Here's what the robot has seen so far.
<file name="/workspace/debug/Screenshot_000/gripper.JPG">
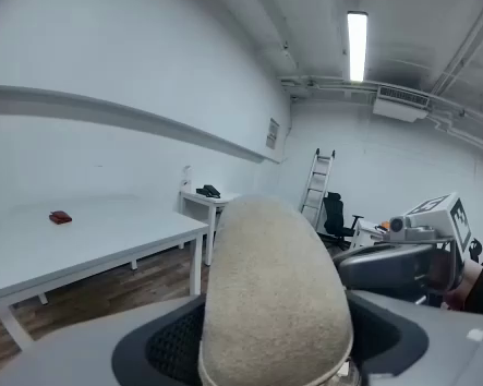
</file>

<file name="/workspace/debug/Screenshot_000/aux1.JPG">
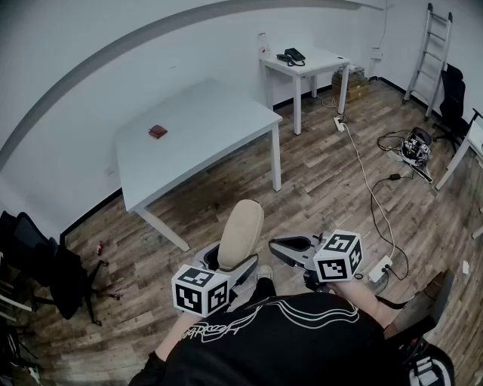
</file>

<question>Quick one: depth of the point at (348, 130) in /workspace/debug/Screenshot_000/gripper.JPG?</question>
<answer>297 cm</answer>
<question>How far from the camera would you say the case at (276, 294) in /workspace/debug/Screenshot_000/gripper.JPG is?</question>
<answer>5 cm</answer>
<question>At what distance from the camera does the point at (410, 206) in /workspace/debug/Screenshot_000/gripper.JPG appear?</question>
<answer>219 cm</answer>
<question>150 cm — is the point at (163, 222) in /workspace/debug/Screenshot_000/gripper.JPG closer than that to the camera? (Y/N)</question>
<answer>Y</answer>
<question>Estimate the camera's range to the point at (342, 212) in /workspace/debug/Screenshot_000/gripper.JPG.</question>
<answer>296 cm</answer>
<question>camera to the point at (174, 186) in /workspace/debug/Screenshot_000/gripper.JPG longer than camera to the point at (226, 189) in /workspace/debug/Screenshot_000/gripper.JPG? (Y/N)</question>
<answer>N</answer>
